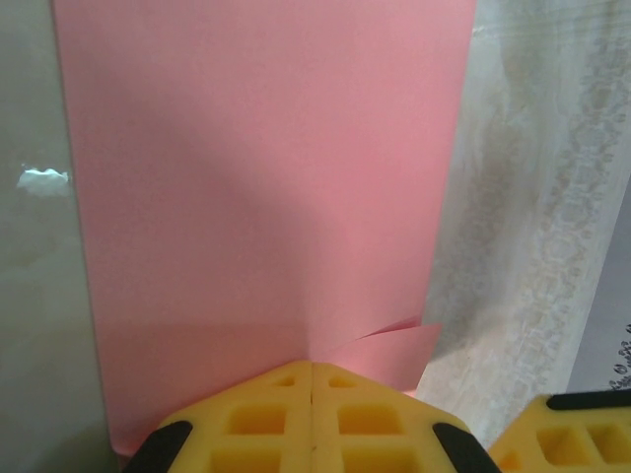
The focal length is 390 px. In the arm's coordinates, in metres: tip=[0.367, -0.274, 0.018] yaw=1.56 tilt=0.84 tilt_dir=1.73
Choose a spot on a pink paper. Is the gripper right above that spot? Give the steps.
Pink paper: at (261, 142)
Going straight down, the gripper lands at: (305, 377)
Gap right in the picture ~ -0.011 m
Gap up in the picture ~ 0.056 m
Picture right, in the arm's axes = (cos(yaw), sin(yaw)) = (cos(1.56), sin(1.56)) = (0.011, 1.000)
Picture up, in the arm's axes = (-sin(yaw), cos(yaw)) = (-1.000, 0.011)
Move = gap right * picture right + gap up * picture up = -0.011 * (0.011, 1.000) + 0.056 * (-1.000, 0.011) = (-0.056, -0.010) m
Target = tip + move = (0.367, -0.274) + (-0.056, -0.010) = (0.311, -0.284) m
Length of the move = sqrt((-0.056)**2 + (-0.010)**2) = 0.057 m
Lined up (within 0.02 m)? 0.057 >= 0.02, so no
